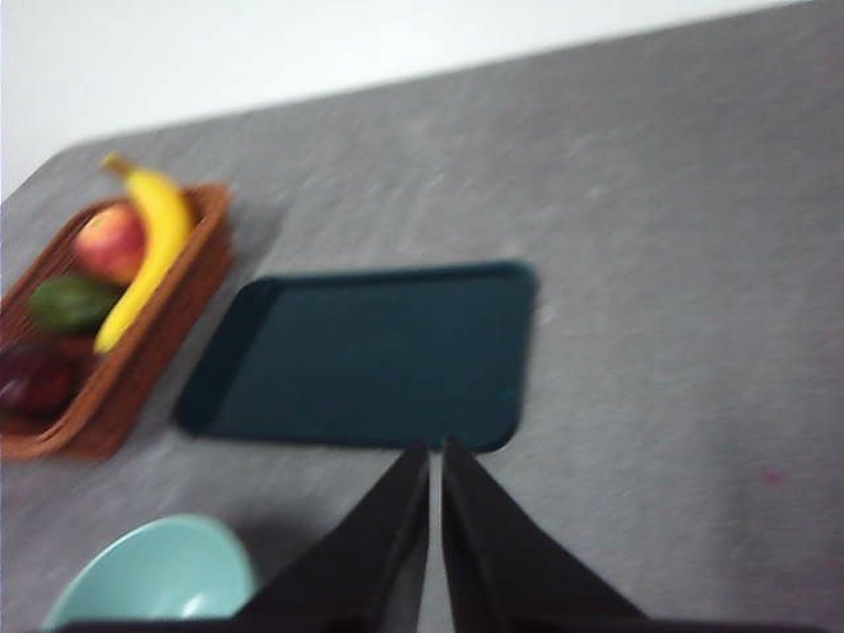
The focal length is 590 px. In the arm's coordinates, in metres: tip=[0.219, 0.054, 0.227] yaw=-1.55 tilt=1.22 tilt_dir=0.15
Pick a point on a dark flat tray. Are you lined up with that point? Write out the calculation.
Dark flat tray: at (364, 355)
Going straight down, the gripper lands: below the image
Error right in the image: about -0.119 m
Error up in the image: about 0.232 m
Image right, in the arm's axes = (cos(yaw), sin(yaw)) = (cos(-1.55), sin(-1.55)) = (0.021, -1.000)
Image up, in the arm's axes = (-sin(yaw), cos(yaw)) = (1.000, 0.021)
Move = error right * image right + error up * image up = -0.119 * (0.021, -1.000) + 0.232 * (1.000, 0.021) = (0.230, 0.124) m
Goal = tip + move = (0.219, 0.054) + (0.230, 0.124) = (0.449, 0.178) m
Distance to move = sqrt(0.230^2 + 0.124^2) = 0.261 m
Lined up (within 0.02 m)? 0.261 >= 0.02, so no
